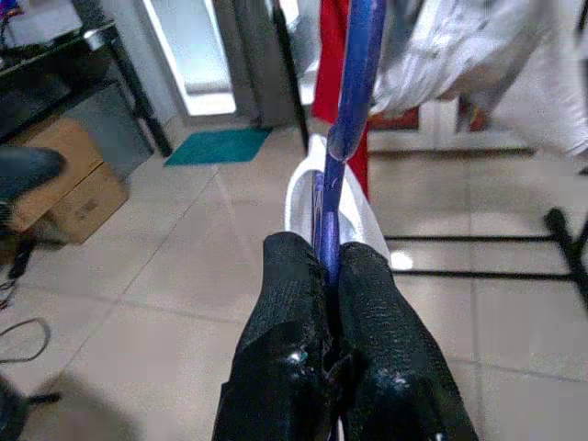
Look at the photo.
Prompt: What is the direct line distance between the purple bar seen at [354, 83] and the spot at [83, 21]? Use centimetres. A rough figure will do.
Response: Somewhere around 175 cm.

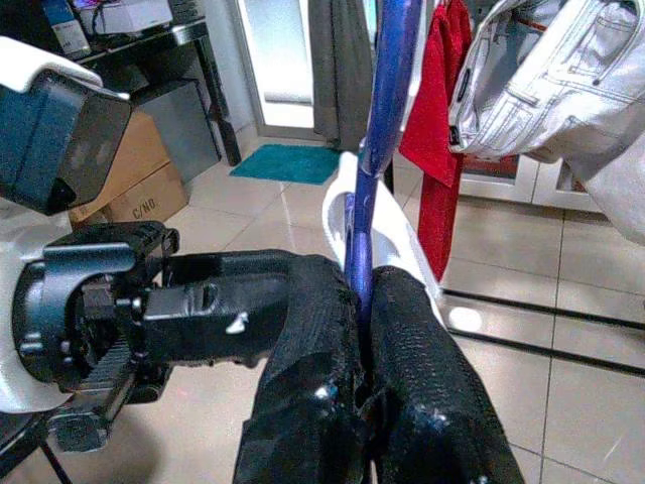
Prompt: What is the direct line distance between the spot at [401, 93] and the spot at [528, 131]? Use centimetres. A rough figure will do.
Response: Somewhere around 68 cm.

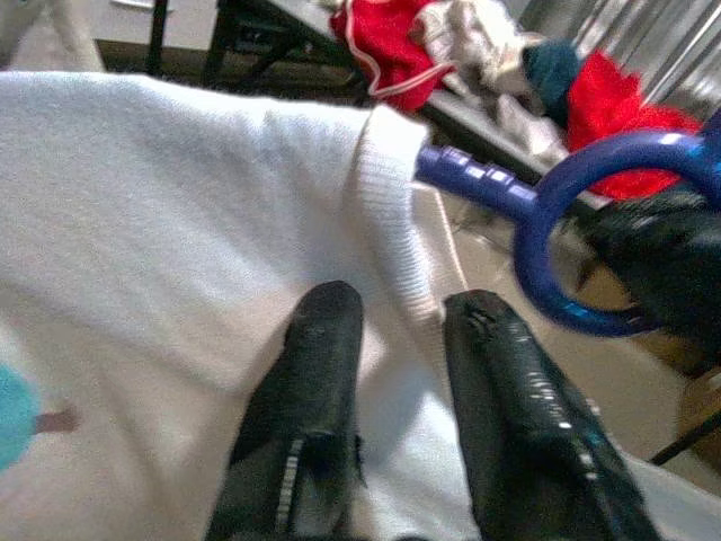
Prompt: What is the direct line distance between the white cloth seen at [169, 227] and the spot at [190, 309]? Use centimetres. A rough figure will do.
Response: Somewhere around 2 cm.

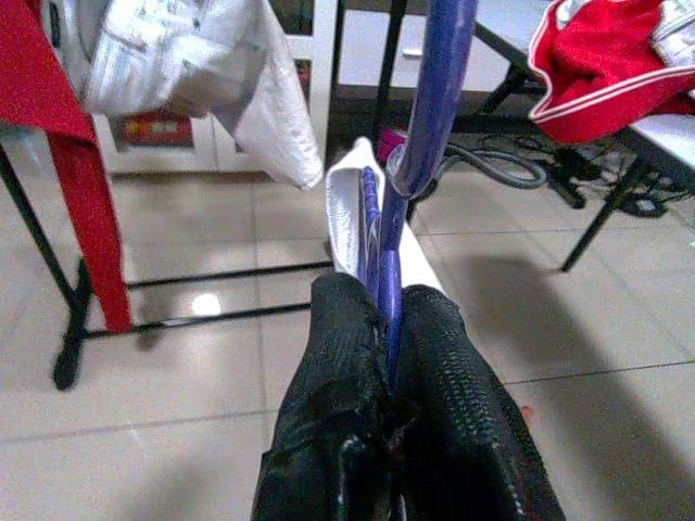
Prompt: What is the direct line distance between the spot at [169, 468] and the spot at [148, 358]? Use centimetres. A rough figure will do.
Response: Somewhere around 25 cm.

